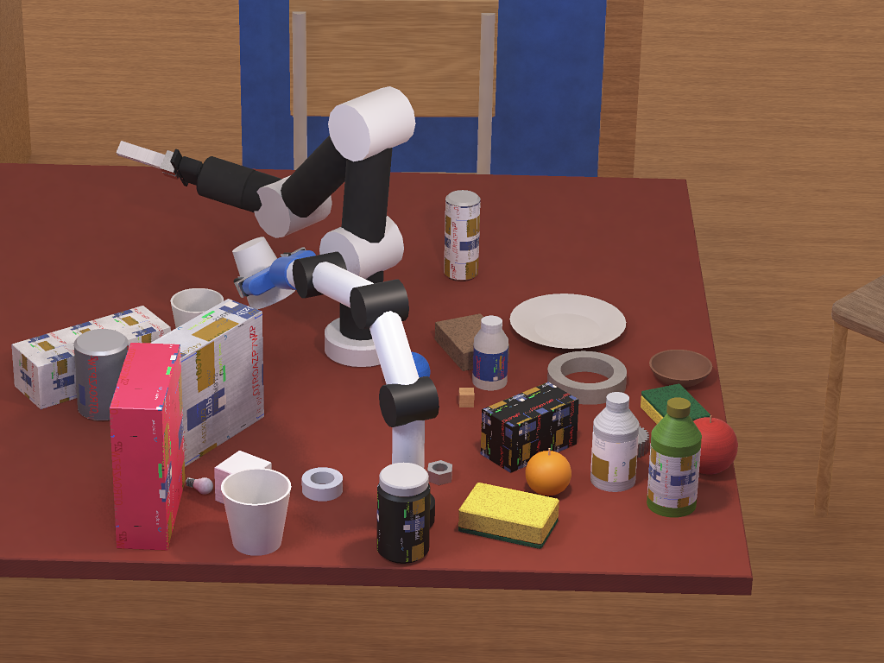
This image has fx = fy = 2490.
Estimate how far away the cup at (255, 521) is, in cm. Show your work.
Actual size ≈ 11.3 cm
Edges: (255, 468), (255, 555)
Size in pixels = 555 - 468 = 87 px
Distance = focal length * actual size / size in pixels = 2490 * 11.3 / 87 = 323.4 cm
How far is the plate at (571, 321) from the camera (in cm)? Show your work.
Actual size ≈ 17.0 cm
Edges: (510, 321), (625, 321)
Size in pixels = 625 - 510 = 115 px
Distance = focal length * actual size / size in pixels = 2490 * 17.0 / 115 = 368.1 cm
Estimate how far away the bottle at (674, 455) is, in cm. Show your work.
Actual size ≈ 16.1 cm
Edges: (670, 516), (679, 397)
Size in pixels = sqrt((679 - 670)^2 + (516 - 397)^2) = 119 px
Distance = focal length * actual size / size in pixels = 2490 * 16.1 / 119 = 336.9 cm
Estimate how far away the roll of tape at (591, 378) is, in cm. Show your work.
Actual size ≈ 11.1 cm
Edges: (547, 378), (626, 378)
Size in pixels = 626 - 547 = 79 px
Distance = focal length * actual size / size in pixels = 2490 * 11.1 / 79 = 349.9 cm
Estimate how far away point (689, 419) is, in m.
3.211
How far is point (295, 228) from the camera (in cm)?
378.5
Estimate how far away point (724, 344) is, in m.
5.514
